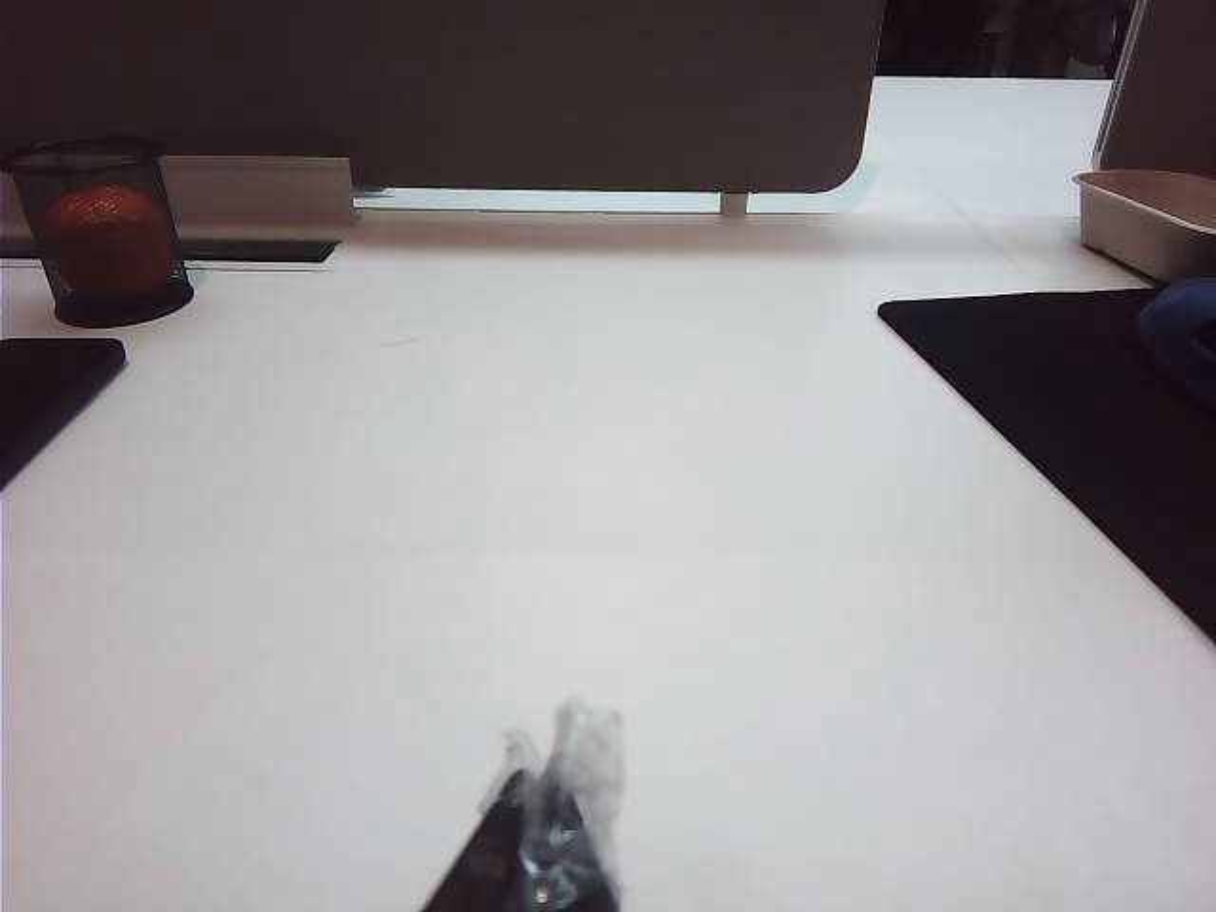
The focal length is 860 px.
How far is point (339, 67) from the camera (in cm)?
68.4
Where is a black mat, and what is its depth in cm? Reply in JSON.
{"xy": [1083, 420], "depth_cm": 44.8}
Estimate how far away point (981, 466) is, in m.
0.413
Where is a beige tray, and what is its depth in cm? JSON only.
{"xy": [1150, 217], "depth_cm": 60.7}
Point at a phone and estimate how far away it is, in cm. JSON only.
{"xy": [42, 390], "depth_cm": 45.1}
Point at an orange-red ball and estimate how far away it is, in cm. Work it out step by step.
Position in the image: (105, 228)
Opposite edges: (111, 185), (111, 295)
Apparent size = 295 - 185 = 110 px
Physical size ≈ 6.7 cm
Depth = focal length * physical size / apparent size = 860 * 6.7 / 110 = 52.4 cm
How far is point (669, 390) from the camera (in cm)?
47.8
